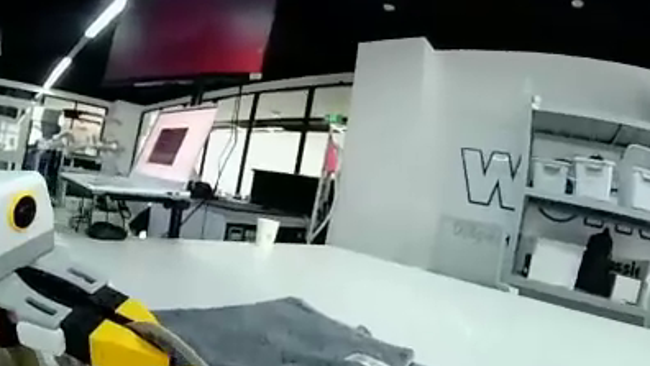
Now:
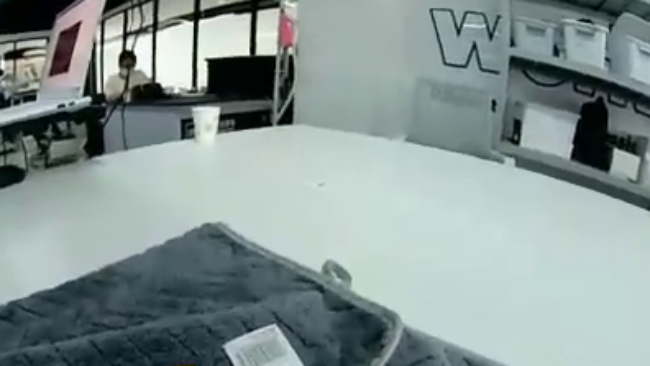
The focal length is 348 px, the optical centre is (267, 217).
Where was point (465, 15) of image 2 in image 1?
[492, 155]
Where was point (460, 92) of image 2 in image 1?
[480, 229]
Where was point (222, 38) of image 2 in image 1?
[269, 150]
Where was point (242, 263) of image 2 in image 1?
[312, 319]
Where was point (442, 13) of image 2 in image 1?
[472, 153]
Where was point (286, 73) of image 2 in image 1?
[326, 196]
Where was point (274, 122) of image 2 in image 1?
[309, 240]
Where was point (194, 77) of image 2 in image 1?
[238, 184]
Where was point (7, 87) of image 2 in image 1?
[66, 145]
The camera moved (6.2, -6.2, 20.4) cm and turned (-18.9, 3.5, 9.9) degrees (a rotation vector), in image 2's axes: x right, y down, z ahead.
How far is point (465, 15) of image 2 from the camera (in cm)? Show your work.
Match in image 1: (492, 155)
Lens distortion: too large to triangulate
Depth ~ 191.7 cm
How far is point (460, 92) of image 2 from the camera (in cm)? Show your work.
Match in image 1: (480, 229)
Lens distortion: too large to triangulate
Depth ~ 161.3 cm
